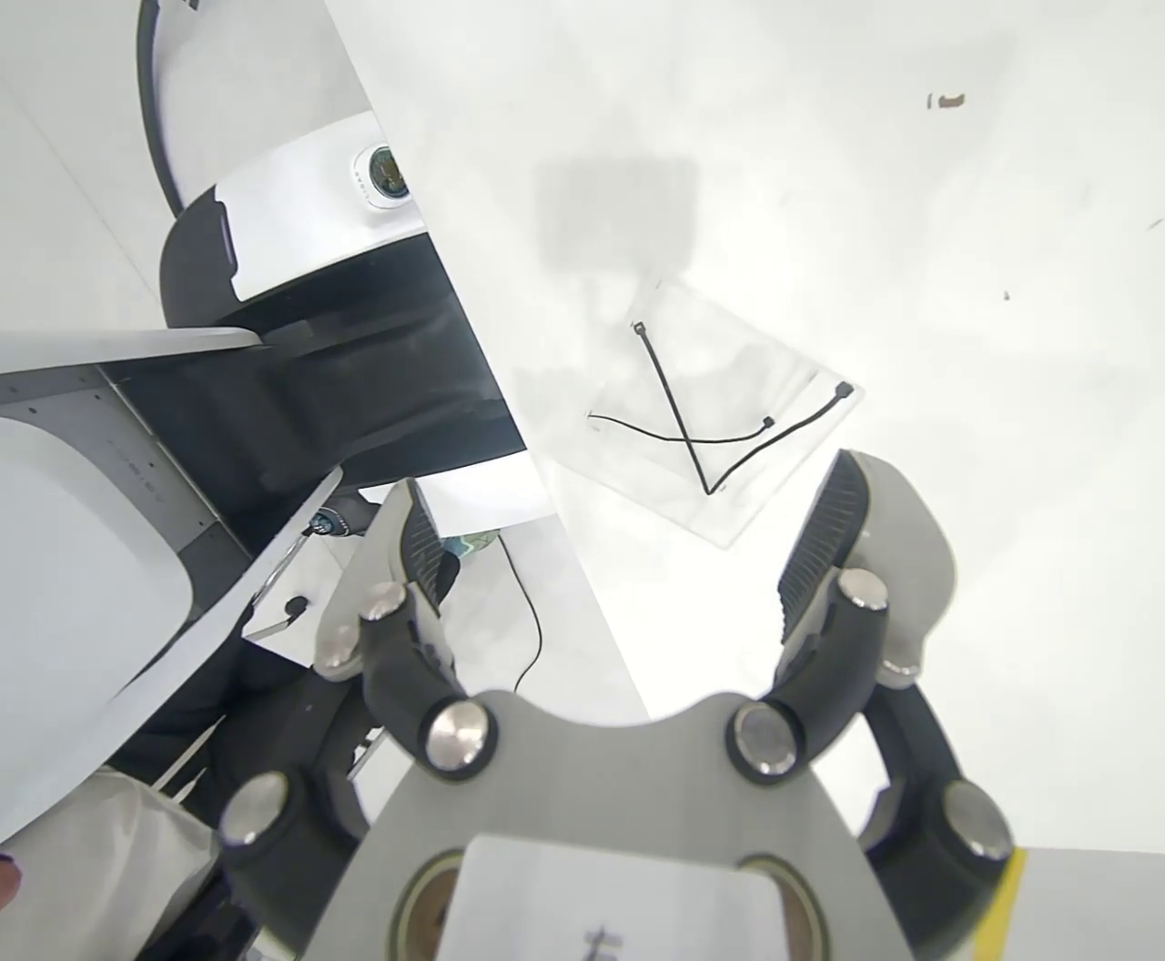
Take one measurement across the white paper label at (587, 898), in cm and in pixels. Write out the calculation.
Real size ≈ 3.5 cm
Opposite edges: (453, 898), (780, 898)
Size in pixels = 780 − 453 = 327 px
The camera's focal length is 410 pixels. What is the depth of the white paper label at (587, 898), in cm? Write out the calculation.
Depth = focal length × real size / size in pixels = 410 × 3.5 / 327 = 4.4 cm
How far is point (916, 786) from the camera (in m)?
0.063
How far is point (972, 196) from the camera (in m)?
0.155
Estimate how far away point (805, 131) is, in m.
0.155
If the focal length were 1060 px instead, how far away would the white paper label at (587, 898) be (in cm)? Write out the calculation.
Depth = focal length × real size / size in pixels = 1060 × 3.5 / 327 = 11.3 cm
